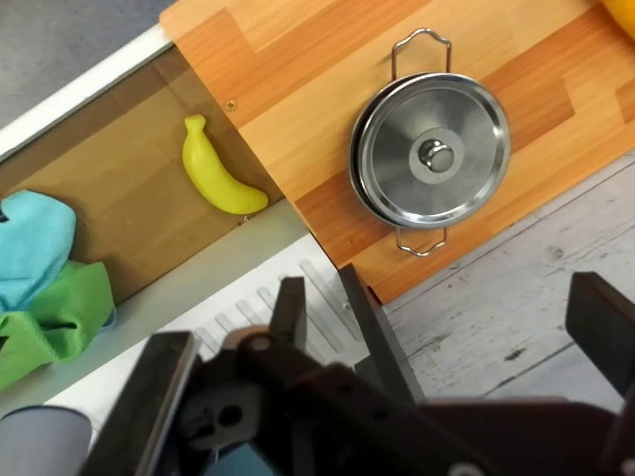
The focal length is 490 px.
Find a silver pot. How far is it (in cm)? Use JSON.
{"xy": [431, 134], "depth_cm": 28.4}
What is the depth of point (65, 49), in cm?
77.1
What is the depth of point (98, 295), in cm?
39.6
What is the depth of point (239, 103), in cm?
30.0
